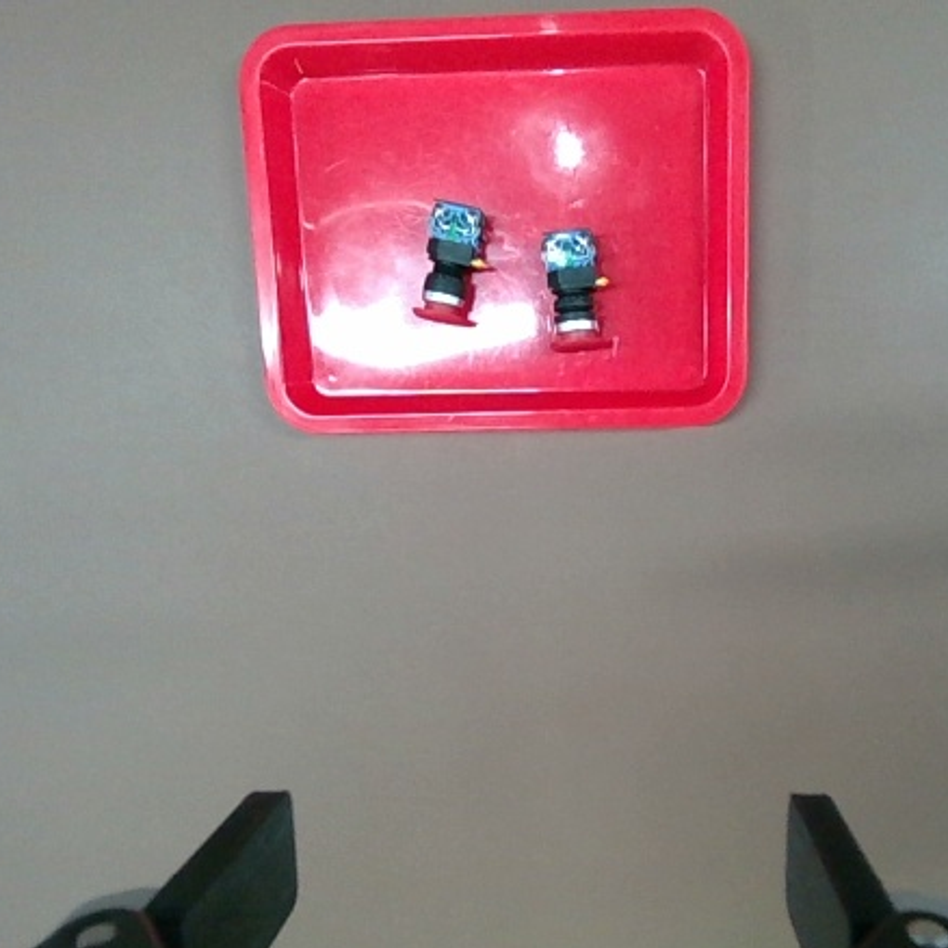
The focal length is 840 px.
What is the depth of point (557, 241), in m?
0.556
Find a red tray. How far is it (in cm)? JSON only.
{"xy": [600, 120], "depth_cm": 56.9}
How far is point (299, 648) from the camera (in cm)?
65.1
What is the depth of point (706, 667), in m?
0.643
